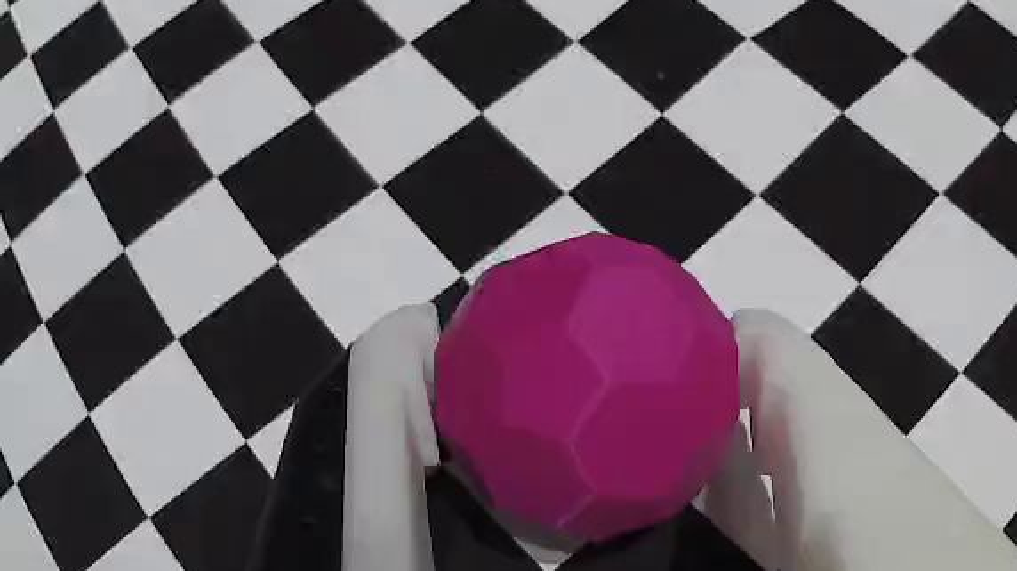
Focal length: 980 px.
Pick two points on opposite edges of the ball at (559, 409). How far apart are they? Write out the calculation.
Physical span ~ 3.3 cm
Edges: (475, 476), (705, 294)
Apparent span = sqrt((705 - 475)**2 + (476 - 294)**2) = 293 px
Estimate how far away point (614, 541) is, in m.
0.117
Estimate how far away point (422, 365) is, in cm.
11.2
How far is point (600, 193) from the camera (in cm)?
14.5
